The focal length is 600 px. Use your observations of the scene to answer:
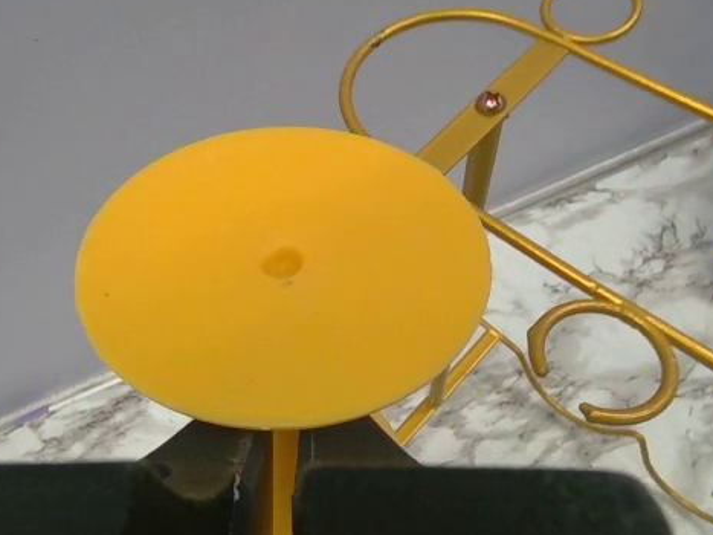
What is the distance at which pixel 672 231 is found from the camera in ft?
1.904

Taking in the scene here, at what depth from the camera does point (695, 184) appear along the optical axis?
2.009 feet

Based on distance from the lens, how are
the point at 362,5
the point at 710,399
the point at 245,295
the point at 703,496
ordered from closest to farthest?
the point at 245,295, the point at 362,5, the point at 703,496, the point at 710,399

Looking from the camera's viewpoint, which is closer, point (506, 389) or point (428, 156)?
point (428, 156)

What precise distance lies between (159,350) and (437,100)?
401 mm

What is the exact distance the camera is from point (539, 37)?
0.713 ft

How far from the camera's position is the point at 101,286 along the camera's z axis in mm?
101

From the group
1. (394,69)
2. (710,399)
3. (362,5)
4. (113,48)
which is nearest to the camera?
(113,48)

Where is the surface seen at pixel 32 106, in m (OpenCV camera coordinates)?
(-0.172, -0.086, 0.309)

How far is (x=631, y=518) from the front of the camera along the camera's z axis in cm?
3.3

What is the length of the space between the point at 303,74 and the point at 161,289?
30.6 cm

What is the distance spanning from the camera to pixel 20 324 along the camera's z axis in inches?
16.85

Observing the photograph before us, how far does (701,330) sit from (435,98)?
0.994 feet

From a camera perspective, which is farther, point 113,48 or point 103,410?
point 103,410

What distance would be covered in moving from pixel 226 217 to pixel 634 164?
24.13 inches

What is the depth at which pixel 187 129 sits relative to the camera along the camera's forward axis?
0.369 meters

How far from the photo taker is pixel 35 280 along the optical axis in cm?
40.3

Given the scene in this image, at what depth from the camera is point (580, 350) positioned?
514 mm

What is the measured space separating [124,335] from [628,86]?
586 millimetres

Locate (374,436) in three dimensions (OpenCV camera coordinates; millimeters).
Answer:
(3, 25, 88)

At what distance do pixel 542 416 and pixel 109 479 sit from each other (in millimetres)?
488

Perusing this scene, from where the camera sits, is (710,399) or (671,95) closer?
(671,95)

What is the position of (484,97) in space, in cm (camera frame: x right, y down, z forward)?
(4.2, -5.6, 20.1)
